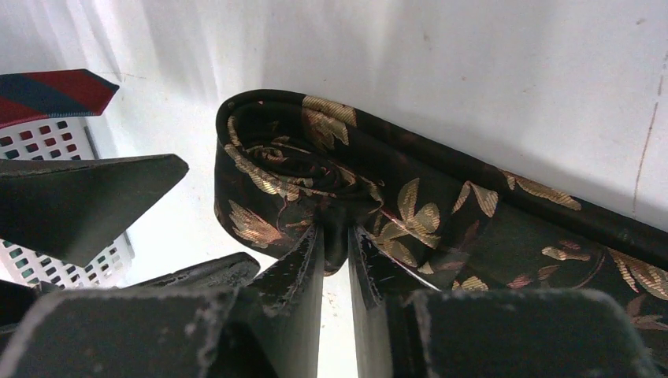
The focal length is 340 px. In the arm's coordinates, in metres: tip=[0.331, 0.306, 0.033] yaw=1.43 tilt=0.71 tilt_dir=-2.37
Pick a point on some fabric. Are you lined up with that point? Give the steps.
Fabric: at (57, 94)
Where the gripper would land if it went straight down: (368, 202)
Gap right in the picture: about -0.214 m
Gap up in the picture: about 0.040 m
Picture right, in the arm's axes = (cos(yaw), sin(yaw)) = (cos(1.43), sin(1.43)) = (0.140, 0.990)
Picture up, in the arm's axes = (-sin(yaw), cos(yaw)) = (-0.990, 0.140)
Move = gap right * picture right + gap up * picture up = -0.214 * (0.140, 0.990) + 0.040 * (-0.990, 0.140) = (-0.070, -0.206) m
New position = tip + move = (0.331, 0.306) + (-0.070, -0.206) = (0.261, 0.100) m
Length of the move = sqrt((-0.070)^2 + (-0.206)^2) = 0.218 m
Lined up (within 0.02 m)? 0.218 >= 0.02, so no
